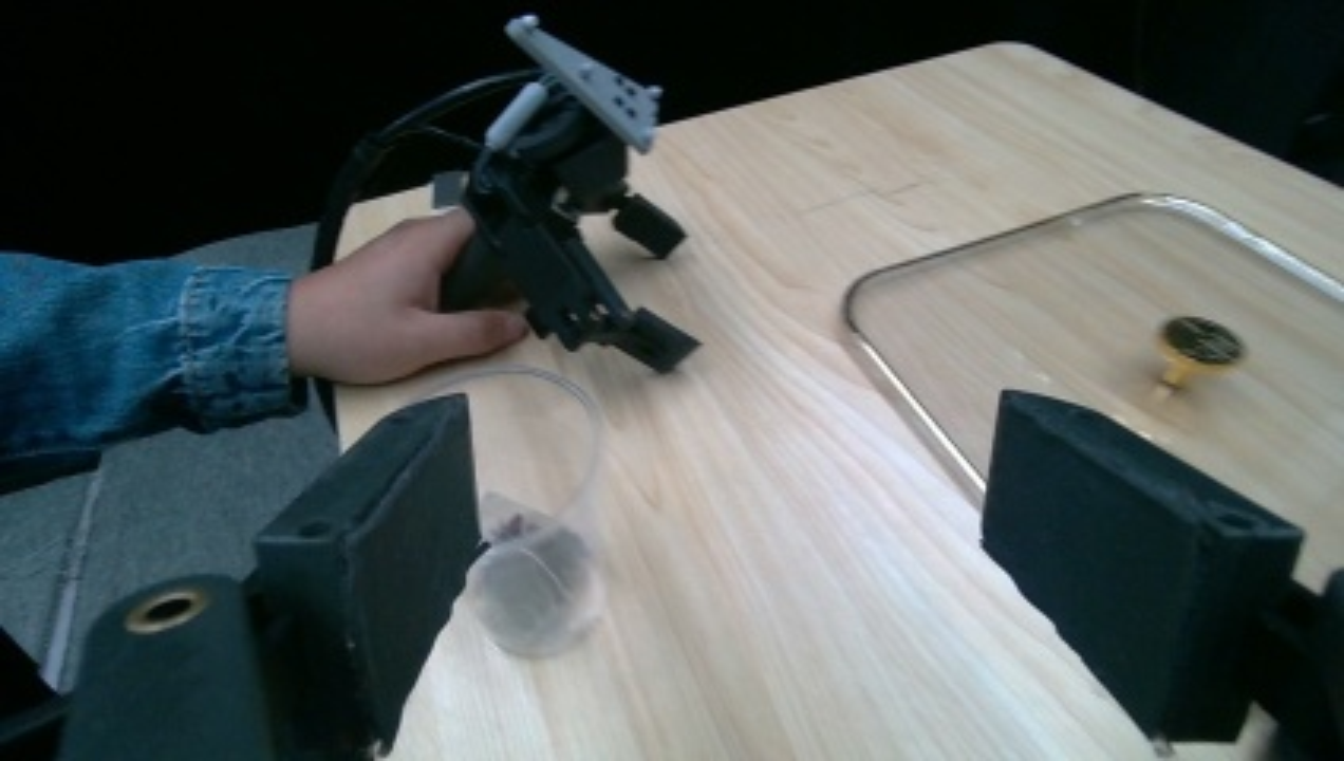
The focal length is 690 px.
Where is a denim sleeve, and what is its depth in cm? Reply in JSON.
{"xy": [141, 340], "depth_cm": 29.5}
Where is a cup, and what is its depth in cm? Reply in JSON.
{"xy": [534, 591], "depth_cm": 22.7}
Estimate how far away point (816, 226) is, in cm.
43.0
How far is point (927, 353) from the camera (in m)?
0.347
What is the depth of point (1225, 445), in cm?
29.9
